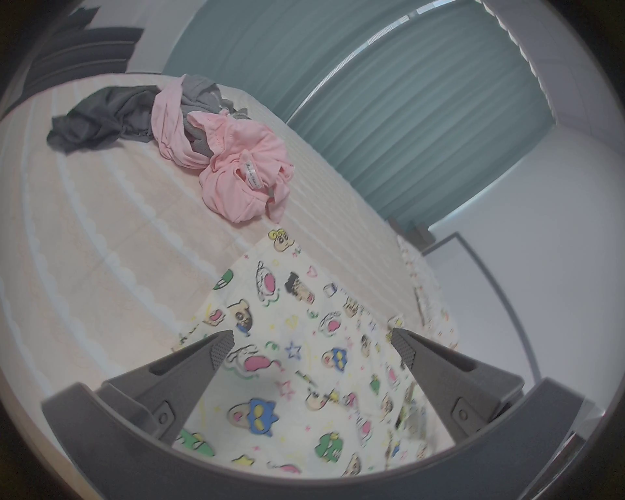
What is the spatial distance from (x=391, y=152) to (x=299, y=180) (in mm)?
1100

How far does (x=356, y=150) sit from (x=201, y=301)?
4.807 ft

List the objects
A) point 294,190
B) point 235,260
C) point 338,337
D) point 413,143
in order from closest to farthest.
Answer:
point 235,260 < point 338,337 < point 294,190 < point 413,143

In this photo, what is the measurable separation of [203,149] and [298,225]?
25.1 cm

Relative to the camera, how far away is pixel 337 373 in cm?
23.2

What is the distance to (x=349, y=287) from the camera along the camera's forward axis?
15.53 inches

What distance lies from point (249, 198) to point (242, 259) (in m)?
0.10

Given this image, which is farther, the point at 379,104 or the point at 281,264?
the point at 379,104

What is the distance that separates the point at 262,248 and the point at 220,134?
8.10 inches

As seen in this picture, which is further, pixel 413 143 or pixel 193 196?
pixel 413 143

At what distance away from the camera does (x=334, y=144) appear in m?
1.23

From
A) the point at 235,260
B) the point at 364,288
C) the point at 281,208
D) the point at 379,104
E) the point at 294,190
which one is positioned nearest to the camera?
the point at 235,260

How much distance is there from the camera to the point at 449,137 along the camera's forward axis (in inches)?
38.71

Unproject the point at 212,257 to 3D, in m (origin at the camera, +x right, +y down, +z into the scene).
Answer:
(-0.134, 0.011, 0.209)

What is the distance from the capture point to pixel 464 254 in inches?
40.34

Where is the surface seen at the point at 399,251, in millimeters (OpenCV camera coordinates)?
(559, 11, 1002)

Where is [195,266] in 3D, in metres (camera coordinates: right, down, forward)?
(-0.145, 0.021, 0.186)

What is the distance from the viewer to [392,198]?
56.88 inches

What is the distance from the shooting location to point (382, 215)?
1.58 m

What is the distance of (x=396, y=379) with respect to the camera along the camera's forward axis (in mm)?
305

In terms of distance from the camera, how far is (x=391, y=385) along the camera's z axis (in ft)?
0.95

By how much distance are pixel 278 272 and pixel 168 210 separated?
19.2 cm

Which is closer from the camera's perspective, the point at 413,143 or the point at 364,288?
the point at 364,288
